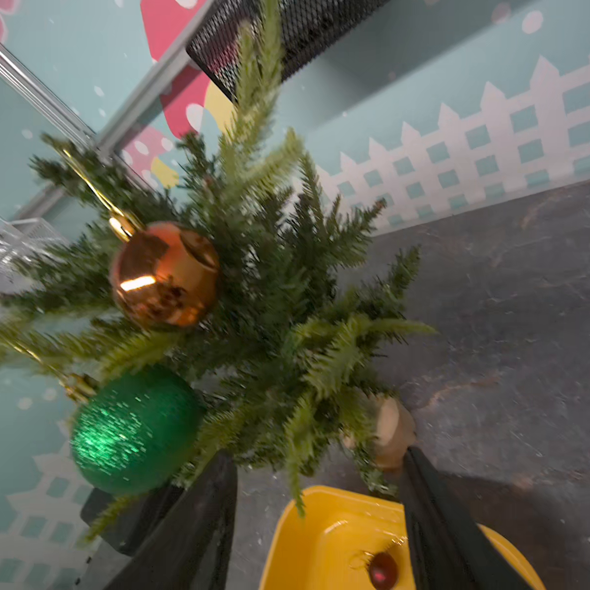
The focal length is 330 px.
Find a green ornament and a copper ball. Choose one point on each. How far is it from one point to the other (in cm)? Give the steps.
Green ornament: at (136, 425), depth ≈ 15.2 cm
Copper ball: at (162, 277), depth ≈ 14.2 cm
Difference across the image ≈ 6.5 cm
Depth difference = 15.2 - 14.2 = 1.0 cm
Distance = √(difference across the image² + depth difference²) = √(6.5² + 1.0²) = 6.6 cm
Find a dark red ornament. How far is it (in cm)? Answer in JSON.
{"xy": [382, 566], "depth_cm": 30.7}
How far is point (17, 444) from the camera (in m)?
0.610
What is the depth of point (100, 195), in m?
0.150
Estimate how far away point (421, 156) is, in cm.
55.5
